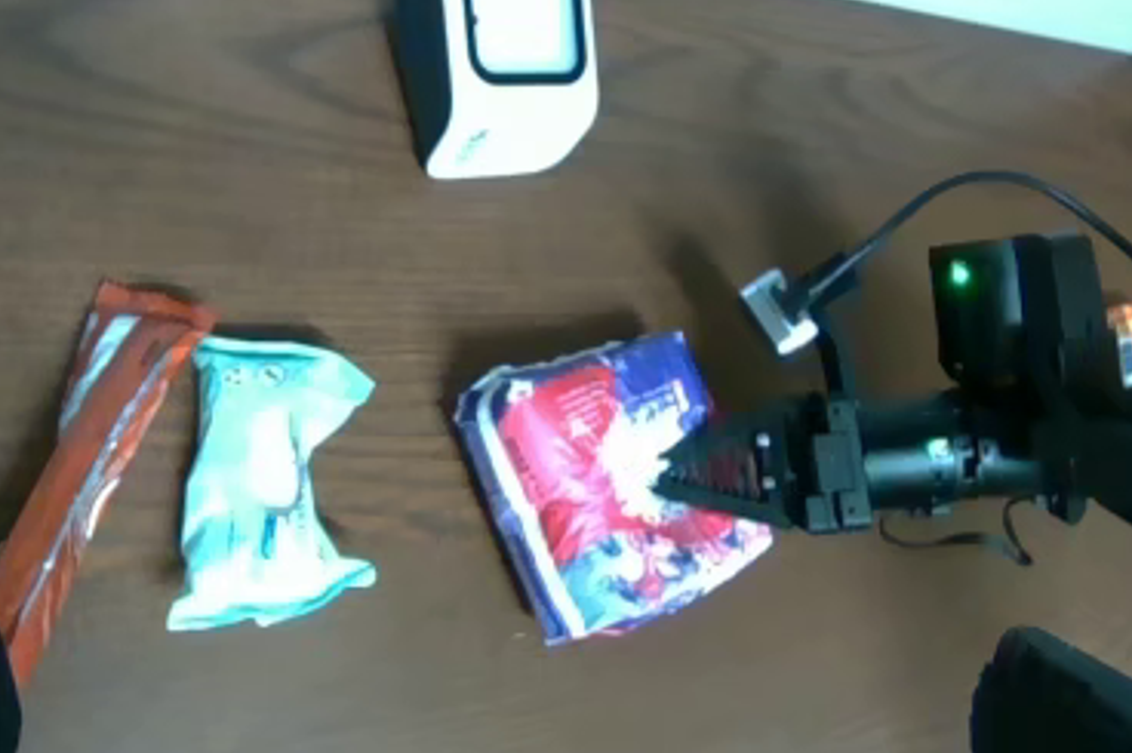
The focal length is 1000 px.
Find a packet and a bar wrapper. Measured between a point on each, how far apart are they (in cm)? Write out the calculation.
Packet: at (284, 388), depth ≈ 41.9 cm
Bar wrapper: at (570, 422), depth ≈ 45.6 cm
Offset in the image plane ≈ 12.4 cm
Depth offset = 45.6 − 41.9 = 3.7 cm
Total distance = √(offset in the image plane² + depth offset²) = √(12.4² + 3.7²) = 12.9 cm
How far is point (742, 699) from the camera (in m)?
0.533
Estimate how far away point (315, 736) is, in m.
0.421
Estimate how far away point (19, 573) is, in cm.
35.5
